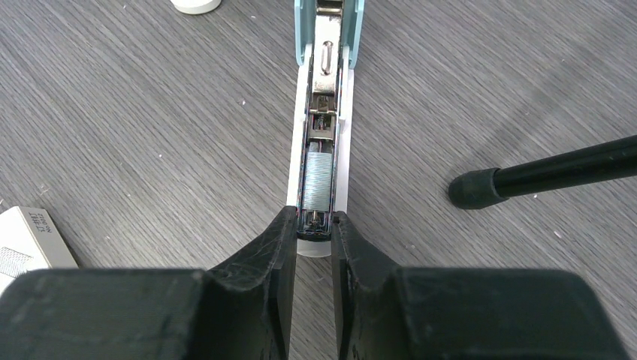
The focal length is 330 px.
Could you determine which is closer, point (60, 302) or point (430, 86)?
point (60, 302)

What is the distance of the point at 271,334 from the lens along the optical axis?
0.286ft

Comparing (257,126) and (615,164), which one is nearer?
(615,164)

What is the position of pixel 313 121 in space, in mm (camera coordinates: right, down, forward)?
(-3, -27, 145)

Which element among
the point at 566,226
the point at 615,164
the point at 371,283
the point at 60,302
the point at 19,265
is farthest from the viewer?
the point at 566,226

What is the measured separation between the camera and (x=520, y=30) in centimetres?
18.8

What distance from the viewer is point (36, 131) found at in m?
0.176

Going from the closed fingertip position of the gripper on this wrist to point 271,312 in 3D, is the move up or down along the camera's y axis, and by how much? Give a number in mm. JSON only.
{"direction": "down", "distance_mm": 17}

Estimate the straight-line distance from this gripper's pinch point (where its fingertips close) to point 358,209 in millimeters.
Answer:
29

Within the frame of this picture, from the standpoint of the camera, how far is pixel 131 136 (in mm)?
175

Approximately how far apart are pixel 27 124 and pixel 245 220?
0.133 meters

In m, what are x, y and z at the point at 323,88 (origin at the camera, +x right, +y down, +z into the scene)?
(0.001, -0.040, 0.138)

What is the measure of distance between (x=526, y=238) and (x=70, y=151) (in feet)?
0.803

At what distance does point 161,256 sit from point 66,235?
5.1cm

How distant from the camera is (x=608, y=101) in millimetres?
180

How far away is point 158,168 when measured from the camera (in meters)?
0.172

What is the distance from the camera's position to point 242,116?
17.8cm

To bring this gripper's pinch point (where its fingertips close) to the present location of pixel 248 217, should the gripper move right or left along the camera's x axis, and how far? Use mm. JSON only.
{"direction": "left", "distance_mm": 34}

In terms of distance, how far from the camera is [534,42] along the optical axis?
0.187m

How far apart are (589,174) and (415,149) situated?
0.076 m

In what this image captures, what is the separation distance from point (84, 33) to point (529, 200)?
0.873 ft

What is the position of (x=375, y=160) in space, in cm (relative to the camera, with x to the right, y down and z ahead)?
(2.9, -1.1, 17.3)

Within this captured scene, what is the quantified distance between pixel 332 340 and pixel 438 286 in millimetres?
138

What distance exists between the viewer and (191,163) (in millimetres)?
172

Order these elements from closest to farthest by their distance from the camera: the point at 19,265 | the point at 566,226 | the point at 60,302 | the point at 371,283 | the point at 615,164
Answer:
the point at 60,302 → the point at 371,283 → the point at 615,164 → the point at 19,265 → the point at 566,226

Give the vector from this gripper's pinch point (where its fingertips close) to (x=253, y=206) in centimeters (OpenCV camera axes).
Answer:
(-3.1, -0.4, 1.8)

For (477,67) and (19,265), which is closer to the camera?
(19,265)
